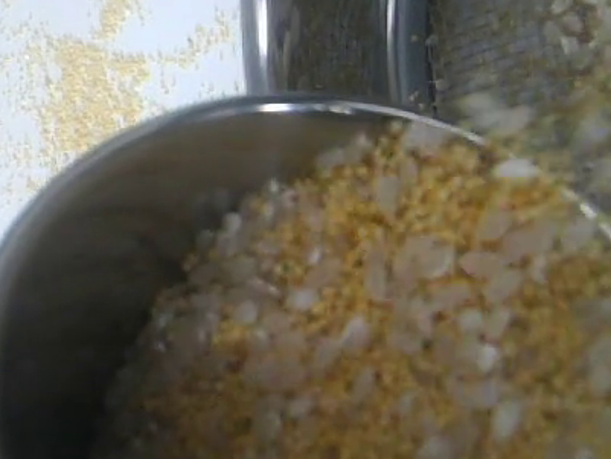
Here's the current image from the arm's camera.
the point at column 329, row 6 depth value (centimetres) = 15.5
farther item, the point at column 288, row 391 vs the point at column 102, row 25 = point at column 102, row 25
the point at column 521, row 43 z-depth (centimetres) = 15.0
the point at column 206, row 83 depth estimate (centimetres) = 25.1
